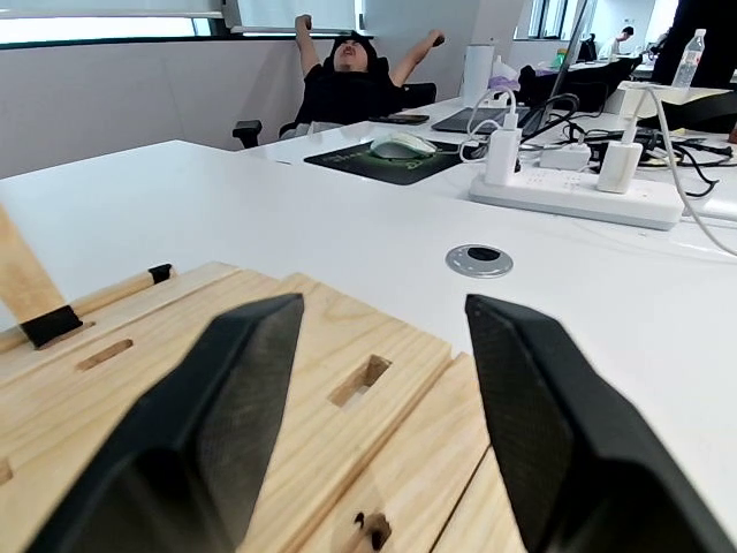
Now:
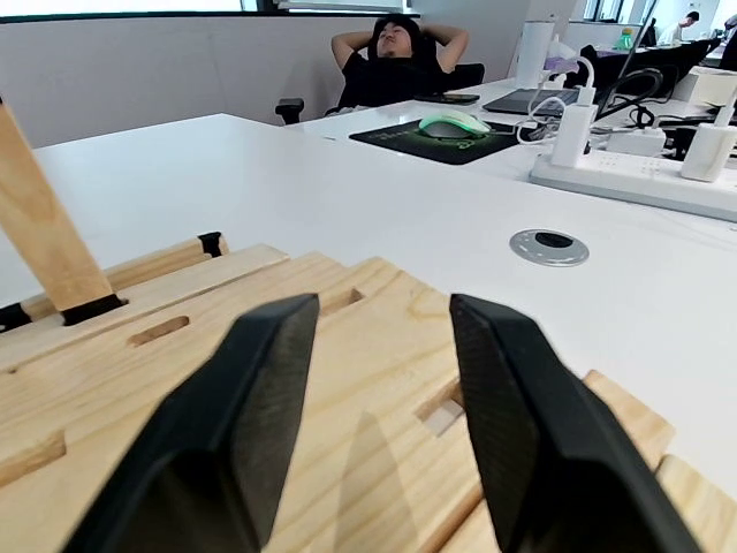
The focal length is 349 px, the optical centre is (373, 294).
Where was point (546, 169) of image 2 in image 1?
[481, 188]
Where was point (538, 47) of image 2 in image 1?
[481, 69]
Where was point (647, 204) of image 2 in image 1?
[570, 215]
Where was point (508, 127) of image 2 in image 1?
[453, 146]
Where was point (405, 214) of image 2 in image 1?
[353, 236]
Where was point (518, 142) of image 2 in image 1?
[461, 160]
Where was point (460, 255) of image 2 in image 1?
[401, 272]
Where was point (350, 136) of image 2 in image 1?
[305, 159]
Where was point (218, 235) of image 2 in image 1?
[168, 267]
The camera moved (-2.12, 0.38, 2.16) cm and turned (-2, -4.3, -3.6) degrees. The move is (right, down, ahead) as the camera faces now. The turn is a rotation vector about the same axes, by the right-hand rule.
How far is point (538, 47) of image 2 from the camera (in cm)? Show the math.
Same point in image 1: (481, 69)
Lens distortion: small
With the camera's turn undone = (481, 69) rotated by (2, 4.3, 3.6) degrees = (529, 53)
Shift in x = 529 - 538 = -9 px, too small to triangulate
Depth by eye ~ 101.2 cm
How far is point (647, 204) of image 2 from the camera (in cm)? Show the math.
Same point in image 1: (570, 215)
Lens distortion: small
With the camera's turn undone = (570, 215) rotated by (2, 4.3, 3.6) degrees = (613, 212)
Shift in x = 613 - 647 = -34 px
Pixels from centre = 613 - 373 = 240 px
Depth = (focal length * move right - pixels from centre * move ahead) / shift = (349 * (-2.12) - 240 * 2.16) / (-34) = (-739.88 - 518.4) / (-34) = -1258.28 / (-34) = 37.0 cm
